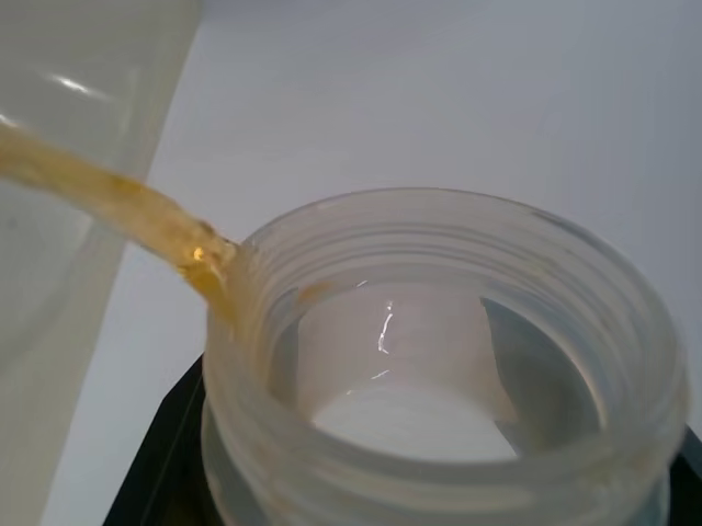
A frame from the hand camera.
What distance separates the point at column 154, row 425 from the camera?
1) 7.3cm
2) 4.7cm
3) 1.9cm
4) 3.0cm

1)

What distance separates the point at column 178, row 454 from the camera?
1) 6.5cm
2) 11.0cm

1)

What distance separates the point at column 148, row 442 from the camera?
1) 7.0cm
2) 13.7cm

1)

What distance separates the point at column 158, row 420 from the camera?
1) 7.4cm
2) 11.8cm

1)

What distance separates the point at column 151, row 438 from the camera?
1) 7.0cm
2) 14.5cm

1)

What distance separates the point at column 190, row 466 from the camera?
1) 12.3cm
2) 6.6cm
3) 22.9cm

2)

